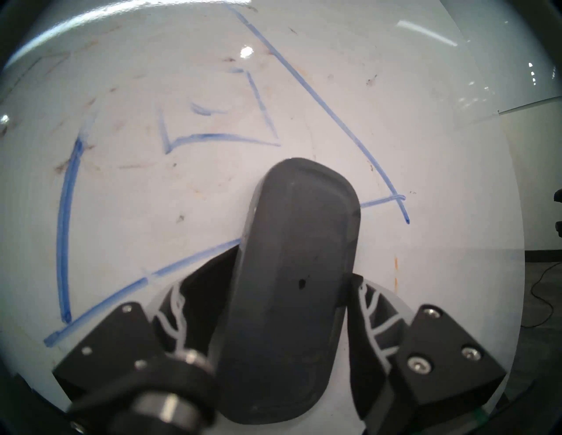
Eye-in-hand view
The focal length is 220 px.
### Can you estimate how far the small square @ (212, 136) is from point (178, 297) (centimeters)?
Estimated: 7.6 centimeters.

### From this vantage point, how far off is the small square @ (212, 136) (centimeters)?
It's 10.4 centimeters away.

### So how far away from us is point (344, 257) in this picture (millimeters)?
I'd estimate 101 millimeters.

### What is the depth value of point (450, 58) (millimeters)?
It's about 249 millimeters away.

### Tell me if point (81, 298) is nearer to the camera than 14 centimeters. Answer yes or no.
Yes.

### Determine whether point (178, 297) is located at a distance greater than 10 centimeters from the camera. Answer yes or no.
No.

